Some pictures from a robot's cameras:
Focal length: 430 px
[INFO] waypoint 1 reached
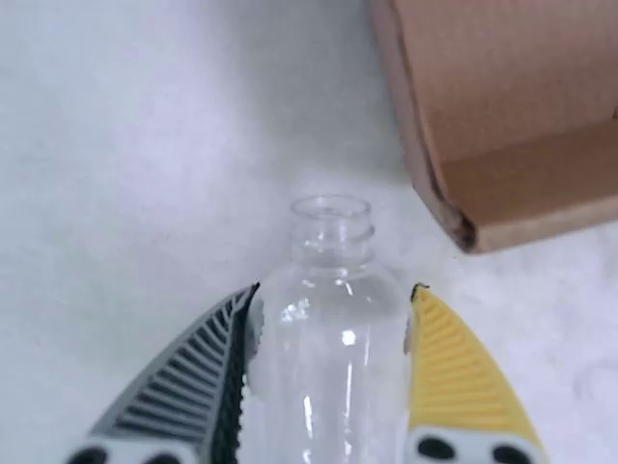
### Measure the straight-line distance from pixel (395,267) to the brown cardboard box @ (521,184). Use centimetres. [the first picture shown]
5.4

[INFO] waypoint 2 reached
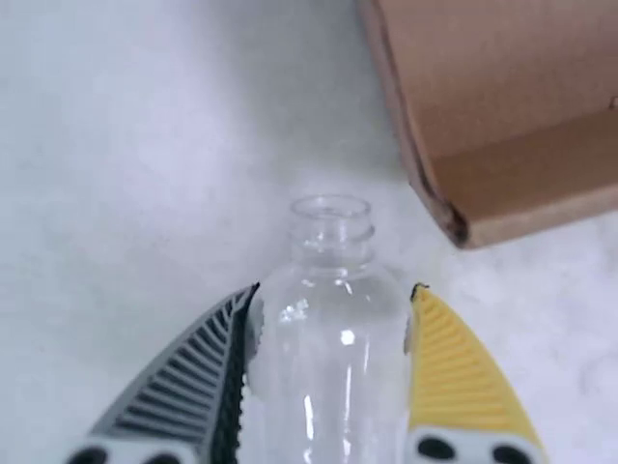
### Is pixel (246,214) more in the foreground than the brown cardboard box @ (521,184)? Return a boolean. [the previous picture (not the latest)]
False

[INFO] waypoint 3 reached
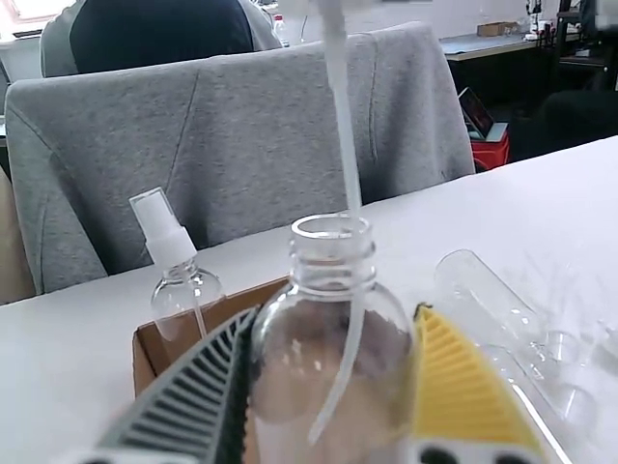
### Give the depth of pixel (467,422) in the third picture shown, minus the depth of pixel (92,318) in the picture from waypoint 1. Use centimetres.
-5.7

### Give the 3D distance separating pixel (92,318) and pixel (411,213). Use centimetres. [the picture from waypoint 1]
10.5

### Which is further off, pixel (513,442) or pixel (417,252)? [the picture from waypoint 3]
pixel (417,252)

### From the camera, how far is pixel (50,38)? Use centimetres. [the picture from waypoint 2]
11.9

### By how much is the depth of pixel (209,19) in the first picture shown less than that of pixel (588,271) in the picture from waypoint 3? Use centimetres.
25.2

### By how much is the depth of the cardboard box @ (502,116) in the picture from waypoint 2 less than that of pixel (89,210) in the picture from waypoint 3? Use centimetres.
40.7

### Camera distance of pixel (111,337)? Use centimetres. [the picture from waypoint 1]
14.1

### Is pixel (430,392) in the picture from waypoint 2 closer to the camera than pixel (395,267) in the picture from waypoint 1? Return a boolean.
True

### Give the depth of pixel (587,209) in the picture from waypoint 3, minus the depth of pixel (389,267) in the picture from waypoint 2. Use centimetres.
32.7

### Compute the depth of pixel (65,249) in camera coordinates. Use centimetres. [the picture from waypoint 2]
13.5

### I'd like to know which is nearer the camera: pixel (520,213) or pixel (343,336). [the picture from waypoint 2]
pixel (520,213)

